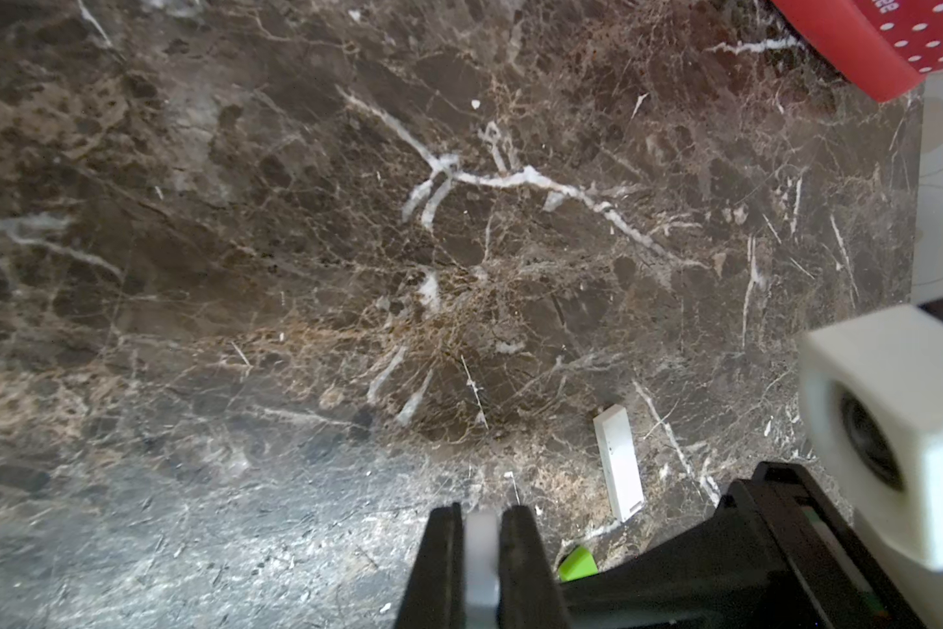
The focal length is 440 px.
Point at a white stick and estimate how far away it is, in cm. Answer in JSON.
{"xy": [619, 463], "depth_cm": 22.9}
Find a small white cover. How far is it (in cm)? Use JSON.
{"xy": [480, 559], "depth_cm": 8.0}
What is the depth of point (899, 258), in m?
0.42
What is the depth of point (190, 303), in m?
0.14
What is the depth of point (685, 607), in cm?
11.6
